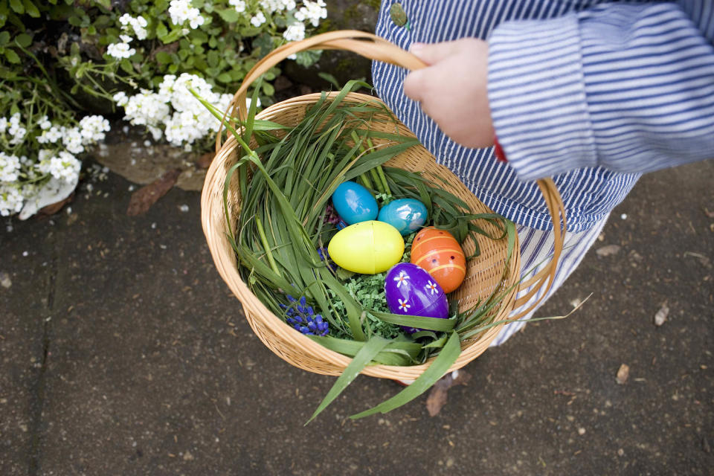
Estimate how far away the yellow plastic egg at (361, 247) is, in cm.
72.5
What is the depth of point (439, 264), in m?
0.727
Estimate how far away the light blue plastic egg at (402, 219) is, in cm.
75.5
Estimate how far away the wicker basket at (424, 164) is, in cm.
66.4
